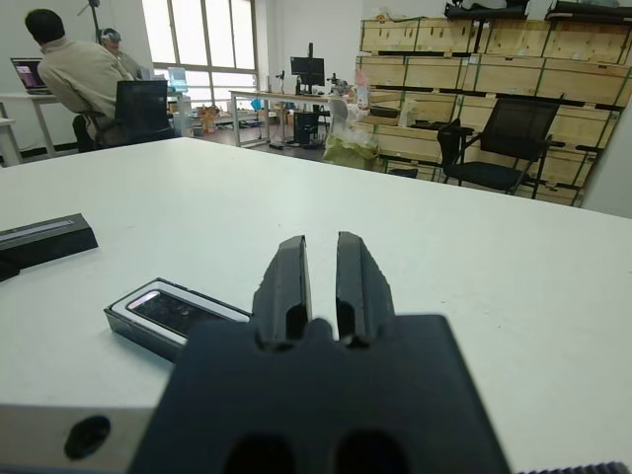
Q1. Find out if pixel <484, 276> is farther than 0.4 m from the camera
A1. no

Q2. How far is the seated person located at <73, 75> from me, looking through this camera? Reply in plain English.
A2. The camera sees the seated person located at <73, 75> at a depth of 1.729 m.

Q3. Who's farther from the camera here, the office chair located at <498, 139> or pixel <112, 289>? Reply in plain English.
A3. Of the pair the office chair located at <498, 139> and pixel <112, 289>, the one farther out is the office chair located at <498, 139>.

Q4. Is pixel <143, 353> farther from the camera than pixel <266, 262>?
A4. no

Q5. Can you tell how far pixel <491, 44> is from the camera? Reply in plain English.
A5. The camera sees pixel <491, 44> at a depth of 2.300 m.

